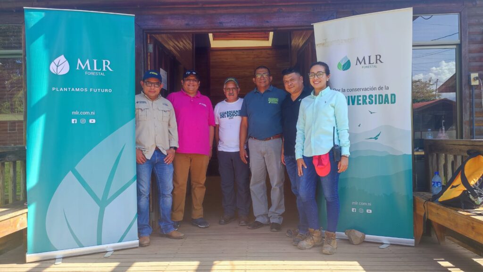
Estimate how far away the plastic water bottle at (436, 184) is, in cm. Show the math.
Endpoints: (436, 171), (436, 194)
Physical size ≈ 22.8 cm
Size in the image = 194 - 171 = 23 px
Focal length ≈ 340 px
Distance from the camera = focal length * physical size / size in the image = 340 * 22.8 / 23 = 337.0 cm
